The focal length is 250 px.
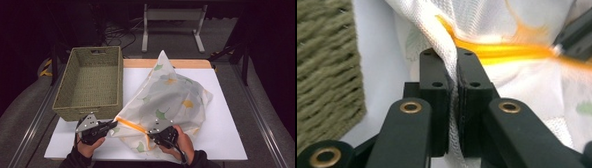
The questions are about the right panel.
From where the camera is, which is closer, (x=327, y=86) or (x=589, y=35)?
(x=327, y=86)

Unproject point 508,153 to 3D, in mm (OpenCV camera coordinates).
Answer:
(16, 17, 64)

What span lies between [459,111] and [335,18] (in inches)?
3.12

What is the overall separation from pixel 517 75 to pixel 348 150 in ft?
0.57

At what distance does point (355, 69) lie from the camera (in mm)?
154

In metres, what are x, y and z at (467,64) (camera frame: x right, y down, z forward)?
(0.009, -0.008, 0.100)

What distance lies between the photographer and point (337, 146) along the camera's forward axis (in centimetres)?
6.3

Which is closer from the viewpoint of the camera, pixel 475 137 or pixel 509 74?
pixel 475 137

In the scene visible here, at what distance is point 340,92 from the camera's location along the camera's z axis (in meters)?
0.15

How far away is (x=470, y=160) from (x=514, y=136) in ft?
0.09

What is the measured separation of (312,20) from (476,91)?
0.08 metres

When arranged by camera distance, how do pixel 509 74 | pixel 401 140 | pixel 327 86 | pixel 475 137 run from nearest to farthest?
pixel 401 140
pixel 475 137
pixel 327 86
pixel 509 74

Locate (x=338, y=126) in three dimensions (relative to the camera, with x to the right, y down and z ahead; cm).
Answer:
(-7.2, 2.9, 16.7)

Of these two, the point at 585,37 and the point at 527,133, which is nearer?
the point at 527,133

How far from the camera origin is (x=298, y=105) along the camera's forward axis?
0.13 metres

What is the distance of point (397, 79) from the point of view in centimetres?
22.2

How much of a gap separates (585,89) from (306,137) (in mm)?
224

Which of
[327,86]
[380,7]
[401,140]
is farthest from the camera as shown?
[380,7]

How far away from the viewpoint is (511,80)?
208 mm

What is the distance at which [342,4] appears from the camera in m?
0.12

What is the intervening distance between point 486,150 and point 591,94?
18.4 cm

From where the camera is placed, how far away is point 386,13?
0.927 ft

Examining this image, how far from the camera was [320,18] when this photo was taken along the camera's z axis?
11.4cm
